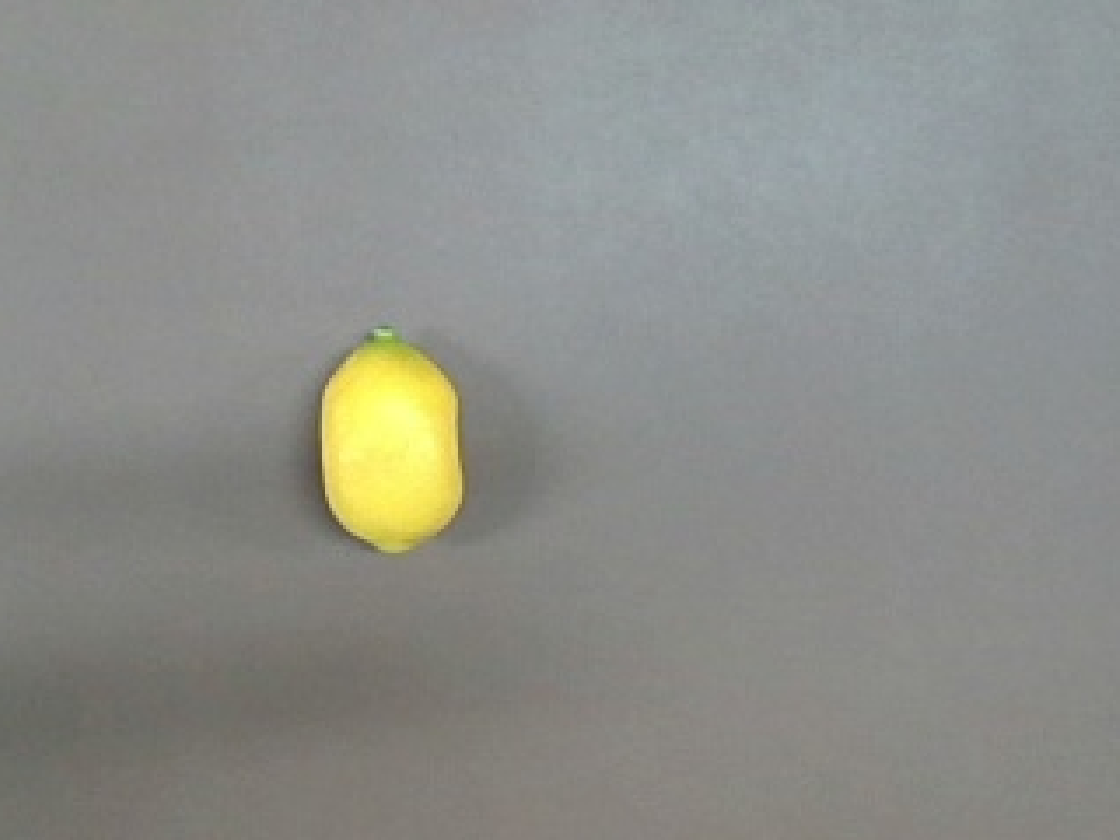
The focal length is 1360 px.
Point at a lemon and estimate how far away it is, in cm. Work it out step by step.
Pixel: (393, 400)
Edges: (392, 330), (392, 551)
Size in the image = 551 − 330 = 221 px
Physical size ≈ 9.1 cm
Depth = focal length × physical size / size in the image = 1360 × 9.1 / 221 = 56.0 cm
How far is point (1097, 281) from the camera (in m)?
0.59
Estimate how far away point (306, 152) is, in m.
0.58
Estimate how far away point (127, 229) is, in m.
0.59
